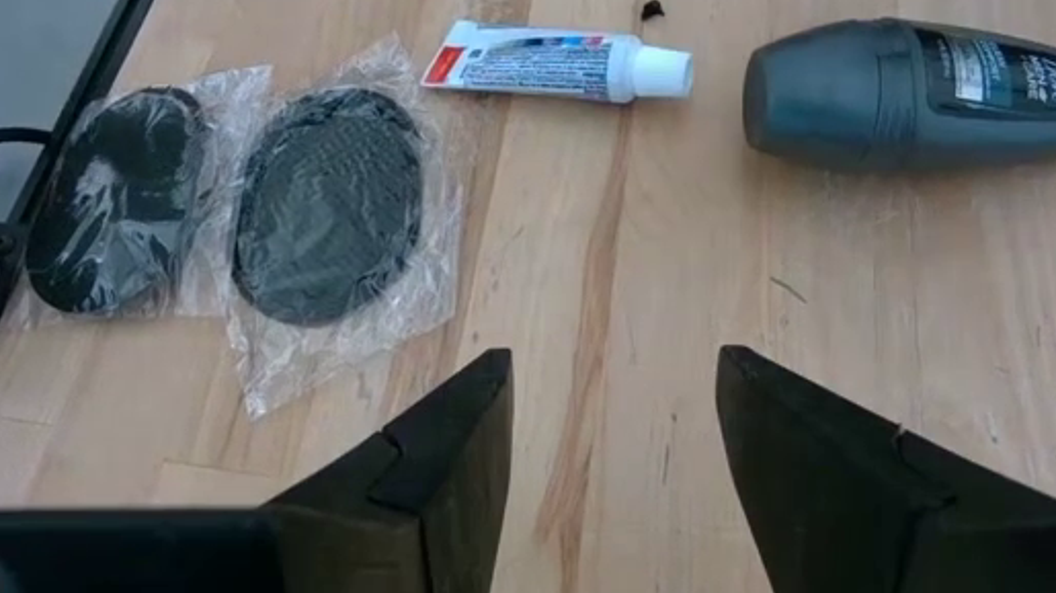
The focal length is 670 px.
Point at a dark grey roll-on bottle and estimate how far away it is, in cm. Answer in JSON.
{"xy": [888, 93], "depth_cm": 18.9}
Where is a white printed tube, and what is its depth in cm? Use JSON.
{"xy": [583, 64], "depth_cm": 23.6}
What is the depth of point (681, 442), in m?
0.20
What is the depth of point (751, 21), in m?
0.25
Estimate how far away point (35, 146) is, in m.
0.29
